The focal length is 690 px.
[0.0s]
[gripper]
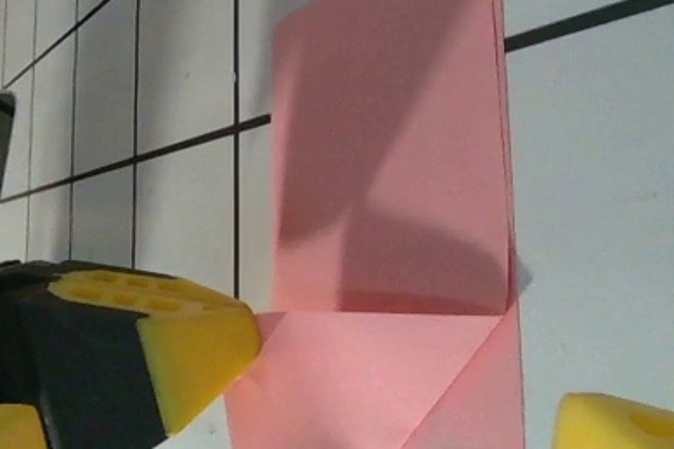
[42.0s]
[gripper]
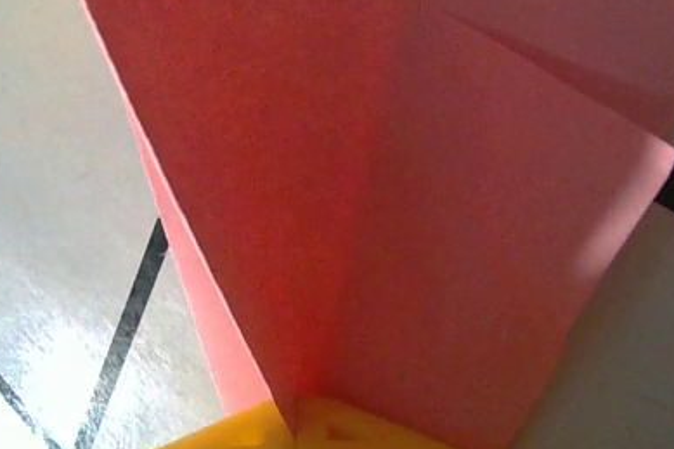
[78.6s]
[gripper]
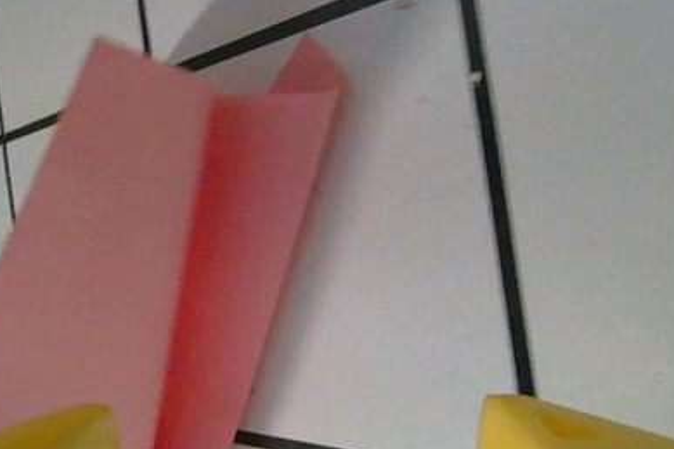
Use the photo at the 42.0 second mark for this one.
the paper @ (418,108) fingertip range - 4.8 cm
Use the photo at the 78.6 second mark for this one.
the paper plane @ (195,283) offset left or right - Left: 2.5 cm
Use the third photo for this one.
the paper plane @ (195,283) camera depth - 18.4 cm
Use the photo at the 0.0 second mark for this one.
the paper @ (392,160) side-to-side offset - Right: 3.0 cm
